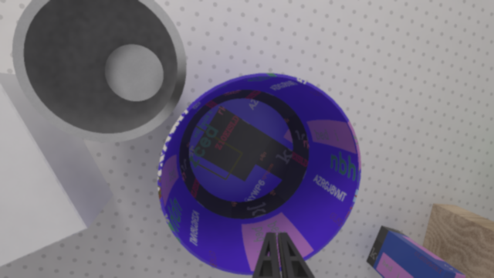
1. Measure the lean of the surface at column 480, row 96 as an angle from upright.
90°
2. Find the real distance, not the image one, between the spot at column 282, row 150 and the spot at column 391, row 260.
0.13 m
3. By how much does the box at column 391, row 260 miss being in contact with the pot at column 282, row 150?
0.09 m
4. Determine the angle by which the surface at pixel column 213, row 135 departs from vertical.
90°
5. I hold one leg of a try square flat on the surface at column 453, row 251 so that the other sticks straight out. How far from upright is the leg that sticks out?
90°
